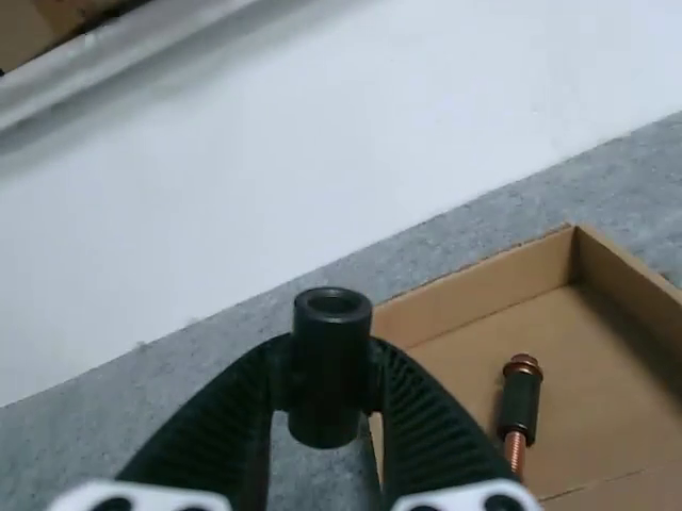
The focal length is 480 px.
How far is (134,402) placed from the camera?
0.416 m

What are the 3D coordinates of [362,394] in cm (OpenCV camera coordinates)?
(0.2, 3.4, 11.8)

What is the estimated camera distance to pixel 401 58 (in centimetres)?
41.5

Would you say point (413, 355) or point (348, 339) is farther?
point (413, 355)

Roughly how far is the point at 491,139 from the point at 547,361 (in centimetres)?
25.4

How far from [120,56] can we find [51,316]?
268mm

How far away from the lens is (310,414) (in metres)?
0.116

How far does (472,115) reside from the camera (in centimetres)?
44.4

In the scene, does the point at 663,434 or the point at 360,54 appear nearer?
the point at 663,434

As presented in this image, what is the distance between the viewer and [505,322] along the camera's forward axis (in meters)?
0.308

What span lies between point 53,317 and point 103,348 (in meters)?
0.056

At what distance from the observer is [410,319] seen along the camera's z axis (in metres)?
0.316

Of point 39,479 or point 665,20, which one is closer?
point 39,479

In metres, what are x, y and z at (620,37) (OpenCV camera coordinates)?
(0.238, -0.195, 0.429)

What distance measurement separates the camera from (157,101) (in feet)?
1.332

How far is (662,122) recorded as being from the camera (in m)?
0.451

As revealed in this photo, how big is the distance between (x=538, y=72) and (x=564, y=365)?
288 mm

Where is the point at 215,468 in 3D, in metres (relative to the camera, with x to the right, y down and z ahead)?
(-0.023, 0.036, 0.081)

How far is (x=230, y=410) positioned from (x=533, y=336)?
23.3 centimetres

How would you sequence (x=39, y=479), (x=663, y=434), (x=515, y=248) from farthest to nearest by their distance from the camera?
(x=39, y=479), (x=515, y=248), (x=663, y=434)

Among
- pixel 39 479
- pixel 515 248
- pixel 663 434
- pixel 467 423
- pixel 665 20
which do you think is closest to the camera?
pixel 467 423

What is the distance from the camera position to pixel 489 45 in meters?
0.419

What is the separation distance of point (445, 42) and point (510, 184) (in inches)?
5.82
